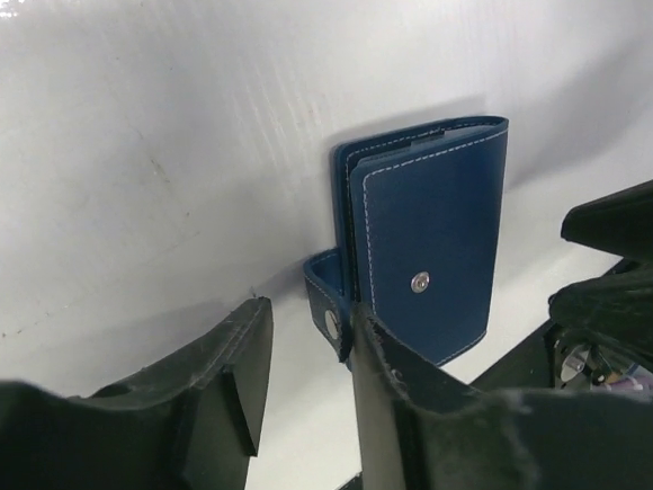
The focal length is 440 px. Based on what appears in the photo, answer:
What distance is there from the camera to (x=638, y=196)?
0.164 m

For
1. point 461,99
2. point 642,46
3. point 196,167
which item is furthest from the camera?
point 642,46

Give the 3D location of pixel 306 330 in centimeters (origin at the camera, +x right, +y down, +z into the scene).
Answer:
(-0.8, 3.5, 18.1)

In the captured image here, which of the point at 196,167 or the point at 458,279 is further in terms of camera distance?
the point at 458,279

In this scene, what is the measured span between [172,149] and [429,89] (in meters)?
0.096

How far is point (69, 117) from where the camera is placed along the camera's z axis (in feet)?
0.377

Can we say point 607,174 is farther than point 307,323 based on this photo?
Yes

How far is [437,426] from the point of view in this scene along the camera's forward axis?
0.045 meters

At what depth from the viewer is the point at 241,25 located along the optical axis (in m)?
0.128

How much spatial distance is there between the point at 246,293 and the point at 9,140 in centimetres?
8.3

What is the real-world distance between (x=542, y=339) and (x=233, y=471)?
0.247m

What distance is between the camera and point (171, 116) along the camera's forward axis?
0.127m

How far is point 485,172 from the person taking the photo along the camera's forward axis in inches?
6.50

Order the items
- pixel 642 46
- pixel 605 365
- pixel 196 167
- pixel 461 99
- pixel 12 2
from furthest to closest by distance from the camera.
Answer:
pixel 605 365
pixel 642 46
pixel 461 99
pixel 196 167
pixel 12 2

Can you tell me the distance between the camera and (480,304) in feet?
0.647

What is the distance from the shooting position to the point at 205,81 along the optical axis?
12.8cm

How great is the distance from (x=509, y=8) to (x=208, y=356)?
0.169m

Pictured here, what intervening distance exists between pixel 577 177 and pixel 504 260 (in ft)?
0.195

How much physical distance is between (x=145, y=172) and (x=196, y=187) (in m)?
0.015

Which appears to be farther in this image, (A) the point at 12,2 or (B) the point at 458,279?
(B) the point at 458,279

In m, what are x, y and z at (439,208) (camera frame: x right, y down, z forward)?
(0.041, -0.013, 0.161)

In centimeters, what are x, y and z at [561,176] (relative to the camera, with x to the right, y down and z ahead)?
(12.0, -3.5, 22.8)

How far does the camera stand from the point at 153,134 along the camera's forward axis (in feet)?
0.415
